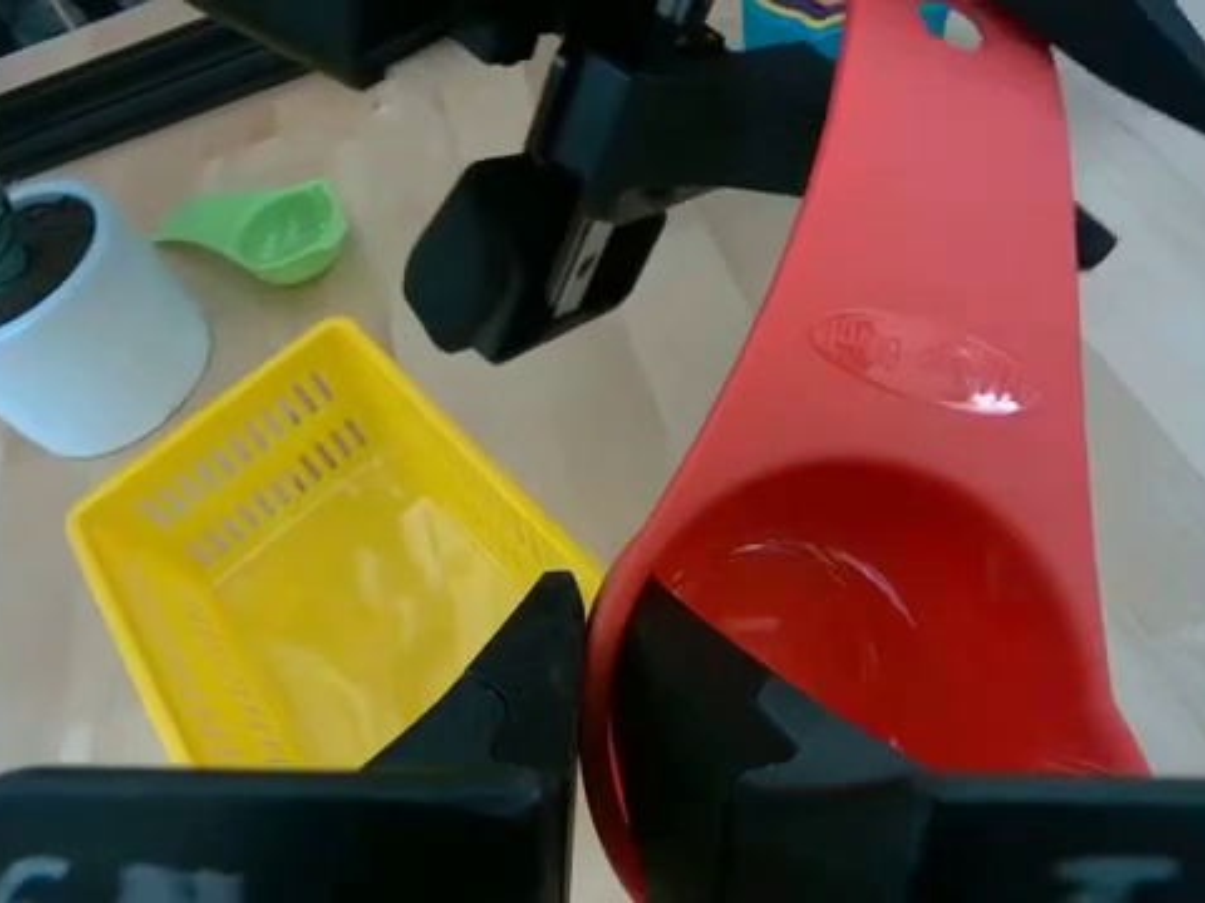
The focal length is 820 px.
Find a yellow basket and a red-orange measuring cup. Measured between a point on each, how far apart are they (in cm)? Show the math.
Yellow basket: at (317, 550), depth ~ 29.5 cm
Red-orange measuring cup: at (864, 530), depth ~ 10.0 cm
Difference in the image plane ~ 11.6 cm
Depth difference = 29.5 - 10.0 = 19.5 cm
Straight-line distance = sqrt(difference in the image plane**2 + depth difference**2) = sqrt(11.6**2 + 19.5**2) = 22.7 cm
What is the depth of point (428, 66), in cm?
45.3
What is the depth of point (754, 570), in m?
0.105
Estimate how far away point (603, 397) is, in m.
0.305
